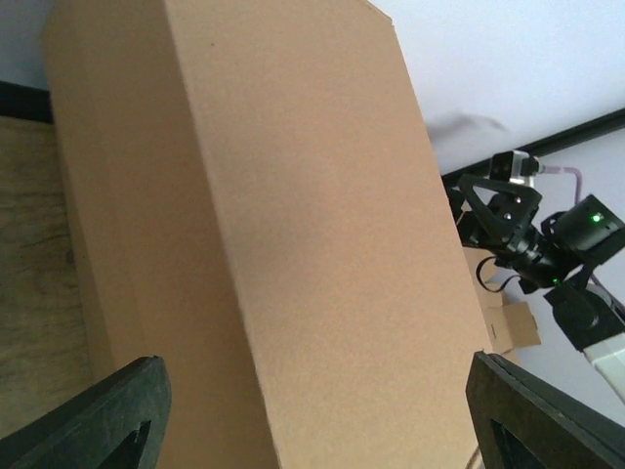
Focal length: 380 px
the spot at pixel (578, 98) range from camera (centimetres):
54
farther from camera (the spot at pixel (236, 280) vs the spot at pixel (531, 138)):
spot at pixel (531, 138)
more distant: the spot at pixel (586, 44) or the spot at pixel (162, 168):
spot at pixel (586, 44)
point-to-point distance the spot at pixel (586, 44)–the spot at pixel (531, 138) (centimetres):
37
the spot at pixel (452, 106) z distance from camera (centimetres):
46
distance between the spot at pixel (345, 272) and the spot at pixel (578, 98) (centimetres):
58
